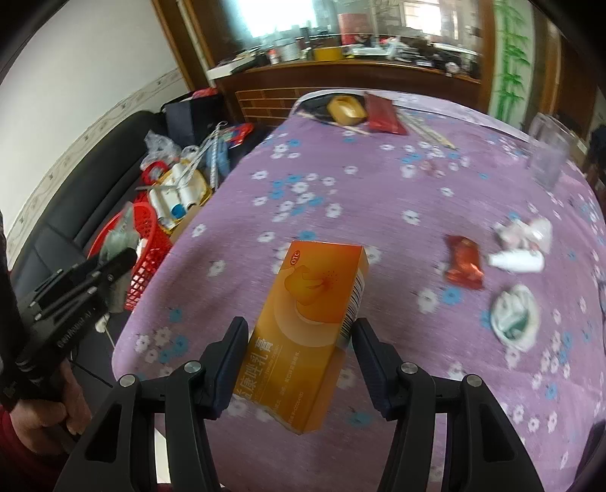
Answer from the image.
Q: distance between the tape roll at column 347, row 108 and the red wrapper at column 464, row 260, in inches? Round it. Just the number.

15

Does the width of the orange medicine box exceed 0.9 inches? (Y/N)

Y.

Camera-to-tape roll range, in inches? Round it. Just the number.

16

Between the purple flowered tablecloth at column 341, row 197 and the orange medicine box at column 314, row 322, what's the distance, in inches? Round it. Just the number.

9

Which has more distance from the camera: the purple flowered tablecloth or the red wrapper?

purple flowered tablecloth

